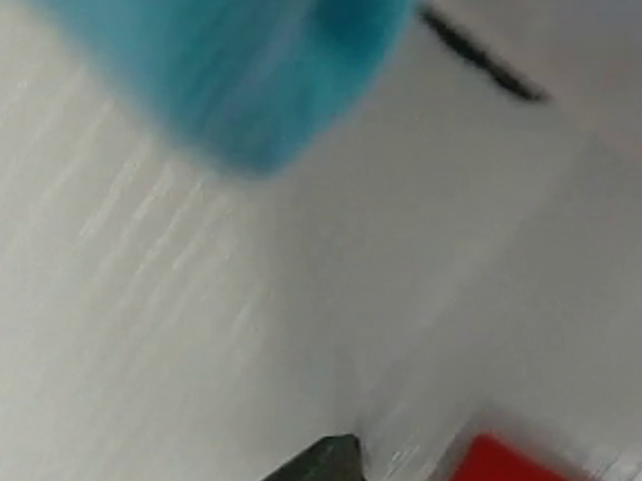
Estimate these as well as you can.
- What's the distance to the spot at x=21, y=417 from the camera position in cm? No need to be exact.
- 16 centimeters
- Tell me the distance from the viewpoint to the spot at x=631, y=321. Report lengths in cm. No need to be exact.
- 14 centimeters
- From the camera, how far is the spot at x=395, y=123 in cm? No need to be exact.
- 14 centimeters
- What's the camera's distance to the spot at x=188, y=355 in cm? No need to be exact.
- 15 centimeters
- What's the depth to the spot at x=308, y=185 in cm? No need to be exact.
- 14 centimeters
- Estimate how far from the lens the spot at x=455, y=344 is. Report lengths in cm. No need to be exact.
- 14 centimeters
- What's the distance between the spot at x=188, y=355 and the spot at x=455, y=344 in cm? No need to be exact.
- 4 centimeters
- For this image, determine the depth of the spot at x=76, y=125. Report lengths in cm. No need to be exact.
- 15 centimeters
